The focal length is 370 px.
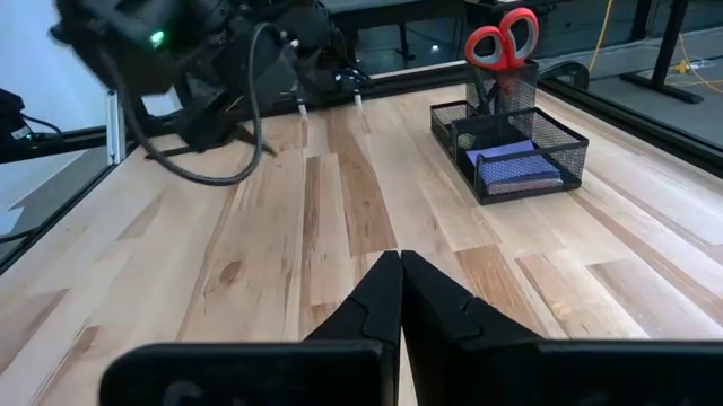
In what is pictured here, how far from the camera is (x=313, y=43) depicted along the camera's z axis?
322mm

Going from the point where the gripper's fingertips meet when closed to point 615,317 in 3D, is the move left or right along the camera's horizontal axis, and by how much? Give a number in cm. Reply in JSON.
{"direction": "right", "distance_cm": 15.6}

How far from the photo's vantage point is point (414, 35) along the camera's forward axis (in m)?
3.27

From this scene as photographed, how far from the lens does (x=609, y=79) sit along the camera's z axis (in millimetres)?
2974

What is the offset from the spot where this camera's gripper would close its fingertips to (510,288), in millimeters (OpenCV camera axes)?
(98, 46, 165)

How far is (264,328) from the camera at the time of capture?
270 millimetres

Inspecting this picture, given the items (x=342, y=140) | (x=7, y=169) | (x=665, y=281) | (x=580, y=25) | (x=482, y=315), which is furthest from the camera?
(x=580, y=25)

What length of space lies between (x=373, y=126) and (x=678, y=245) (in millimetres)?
400

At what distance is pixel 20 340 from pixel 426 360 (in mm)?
368

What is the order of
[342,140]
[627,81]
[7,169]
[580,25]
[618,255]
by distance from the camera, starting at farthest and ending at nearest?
[580,25], [627,81], [7,169], [342,140], [618,255]

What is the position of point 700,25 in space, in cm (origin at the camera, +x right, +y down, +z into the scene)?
(293.7, -156.6, 318.2)

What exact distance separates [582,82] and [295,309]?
58.7 cm

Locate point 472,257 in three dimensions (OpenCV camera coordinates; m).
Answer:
(0.089, 0.046, 0.305)

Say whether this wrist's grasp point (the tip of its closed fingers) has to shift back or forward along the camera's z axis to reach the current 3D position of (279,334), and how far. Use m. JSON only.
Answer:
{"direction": "forward", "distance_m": 0.156}

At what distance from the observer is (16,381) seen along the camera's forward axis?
10.15 inches

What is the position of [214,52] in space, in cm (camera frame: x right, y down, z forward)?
(-11.0, -10.9, 26.0)

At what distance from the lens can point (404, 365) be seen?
232 mm

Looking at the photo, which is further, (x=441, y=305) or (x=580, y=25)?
(x=580, y=25)

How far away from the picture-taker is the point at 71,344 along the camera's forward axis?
0.915 ft

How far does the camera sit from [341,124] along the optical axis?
59.6 cm

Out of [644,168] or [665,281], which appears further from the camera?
[644,168]

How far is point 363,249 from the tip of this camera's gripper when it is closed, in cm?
22.4

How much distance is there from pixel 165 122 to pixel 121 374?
2.413ft

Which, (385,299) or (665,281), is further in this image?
(665,281)

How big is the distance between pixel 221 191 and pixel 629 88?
129.28 inches

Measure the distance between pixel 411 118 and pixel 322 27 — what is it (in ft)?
0.92

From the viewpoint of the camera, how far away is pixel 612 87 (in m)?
2.82
